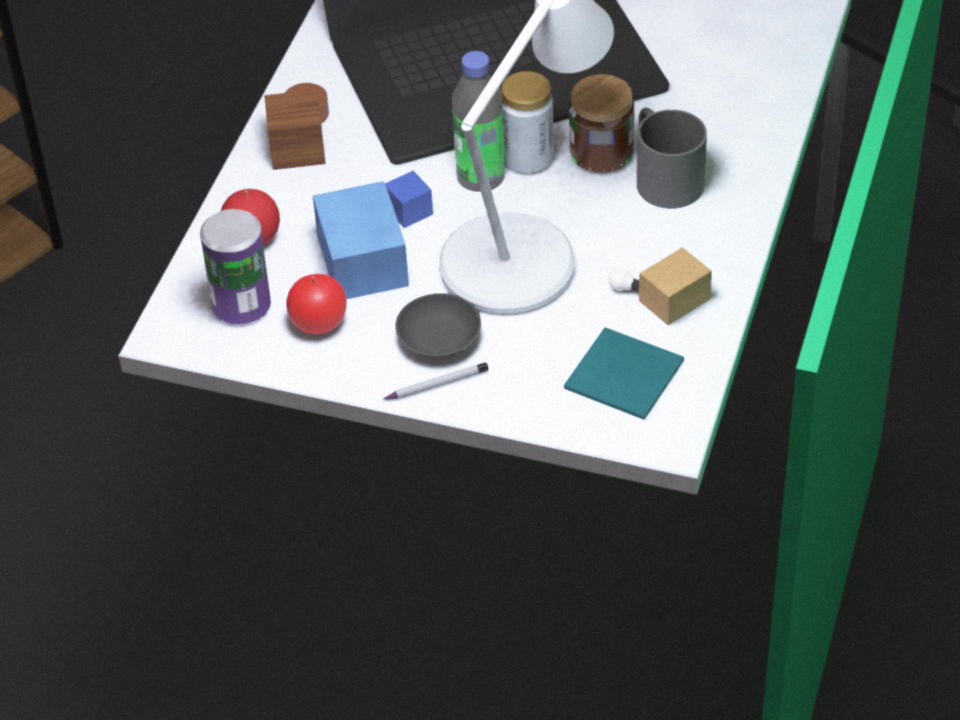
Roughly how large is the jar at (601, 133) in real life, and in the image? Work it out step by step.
Physical size: about 11.3 cm
Endpoints: (601, 74), (601, 172)
Apparent size = 172 - 74 = 98 px
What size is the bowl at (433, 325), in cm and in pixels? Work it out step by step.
Physical size: about 9.4 cm
Endpoints: (395, 325), (481, 325)
Apparent size = 481 - 395 = 86 px
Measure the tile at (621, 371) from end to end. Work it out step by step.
Physical size: about 9.7 cm
Endpoints: (583, 356), (665, 388)
Apparent size = sqrt((665 - 583)^2 + (388 - 356)^2) = 88 px
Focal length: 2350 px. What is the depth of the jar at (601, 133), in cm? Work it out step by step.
Distance from the camera = focal length * physical size / apparent size = 2350 * 11.3 / 98 = 271.0 cm
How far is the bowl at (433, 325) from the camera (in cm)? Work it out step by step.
Distance from the camera = focal length * physical size / apparent size = 2350 * 9.4 / 86 = 256.9 cm
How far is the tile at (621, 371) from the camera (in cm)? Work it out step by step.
Distance from the camera = focal length * physical size / apparent size = 2350 * 9.7 / 88 = 259.0 cm
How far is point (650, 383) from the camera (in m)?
2.509
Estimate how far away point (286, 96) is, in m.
2.757
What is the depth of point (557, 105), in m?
2.806
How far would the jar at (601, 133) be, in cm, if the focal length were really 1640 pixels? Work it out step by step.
Distance from the camera = focal length * physical size / apparent size = 1640 * 11.3 / 98 = 189.1 cm
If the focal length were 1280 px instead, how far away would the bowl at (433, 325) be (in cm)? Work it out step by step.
Distance from the camera = focal length * physical size / apparent size = 1280 * 9.4 / 86 = 139.9 cm
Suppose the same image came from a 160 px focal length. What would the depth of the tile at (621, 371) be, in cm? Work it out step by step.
Distance from the camera = focal length * physical size / apparent size = 160 * 9.7 / 88 = 17.6 cm
